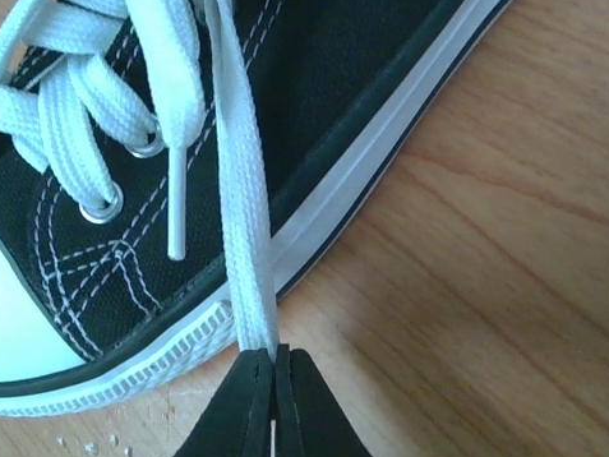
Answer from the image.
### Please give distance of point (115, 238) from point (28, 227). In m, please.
0.020 m.

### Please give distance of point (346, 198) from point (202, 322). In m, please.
0.040 m.

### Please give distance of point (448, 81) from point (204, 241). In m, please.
0.064 m.

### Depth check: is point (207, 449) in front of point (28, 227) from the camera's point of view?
Yes.

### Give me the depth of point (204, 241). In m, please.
0.100 m.

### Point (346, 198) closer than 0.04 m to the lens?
No.

